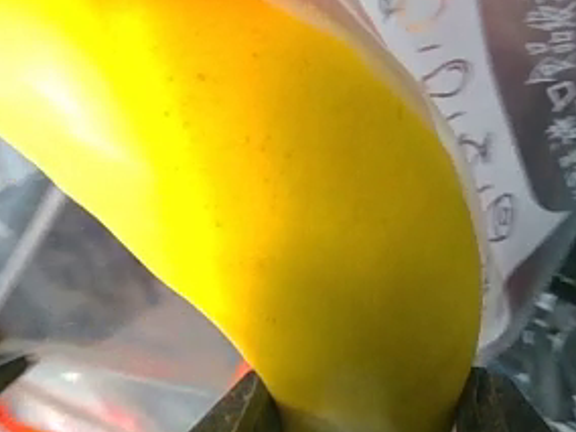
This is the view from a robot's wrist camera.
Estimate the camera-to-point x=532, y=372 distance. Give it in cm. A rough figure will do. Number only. 38
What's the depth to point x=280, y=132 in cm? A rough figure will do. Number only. 11
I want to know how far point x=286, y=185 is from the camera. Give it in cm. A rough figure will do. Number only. 11
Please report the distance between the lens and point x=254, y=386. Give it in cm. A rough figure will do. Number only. 13
